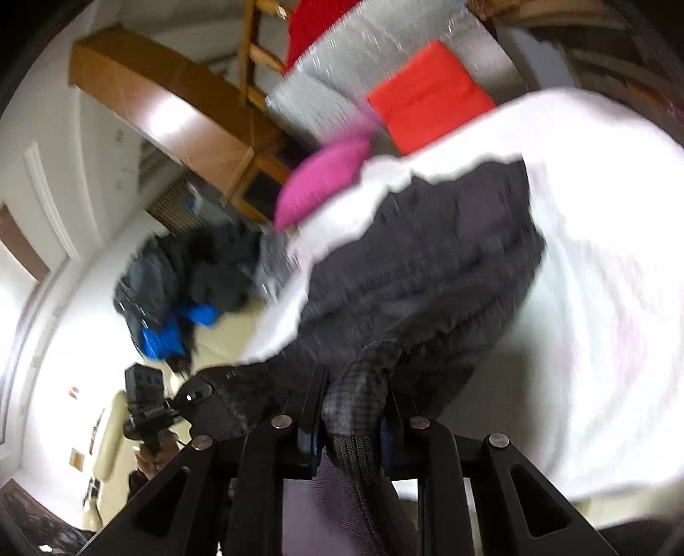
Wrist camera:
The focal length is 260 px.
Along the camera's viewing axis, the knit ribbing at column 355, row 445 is 0.082 metres out.
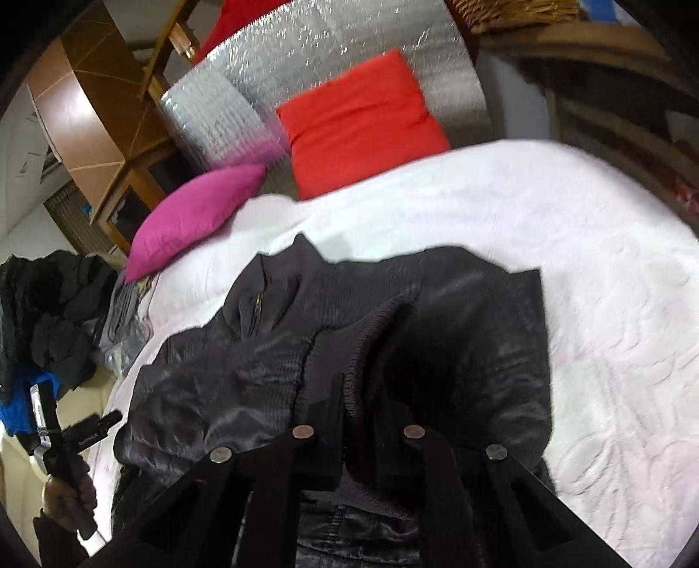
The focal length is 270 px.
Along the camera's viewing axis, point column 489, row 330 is 0.134 metres out.
